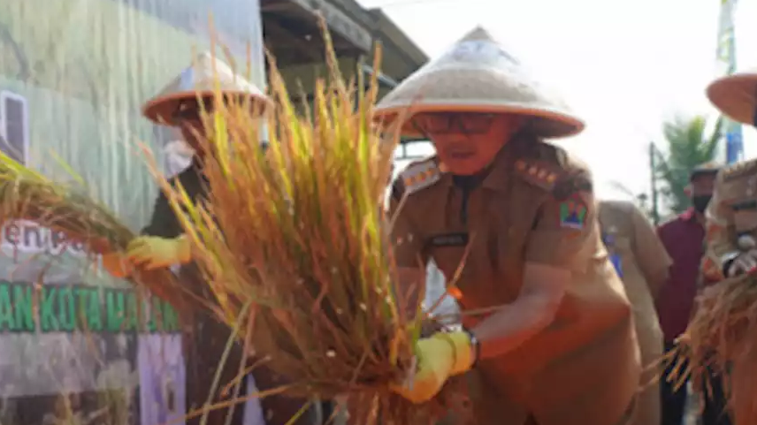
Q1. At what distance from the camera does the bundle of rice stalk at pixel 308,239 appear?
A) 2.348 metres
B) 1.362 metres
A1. A

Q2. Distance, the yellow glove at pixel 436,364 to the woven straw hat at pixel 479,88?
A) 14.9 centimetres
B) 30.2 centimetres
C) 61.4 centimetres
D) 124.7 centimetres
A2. C

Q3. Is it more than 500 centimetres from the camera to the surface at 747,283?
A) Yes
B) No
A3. B

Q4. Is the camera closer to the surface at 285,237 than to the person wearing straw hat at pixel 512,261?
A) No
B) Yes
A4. B

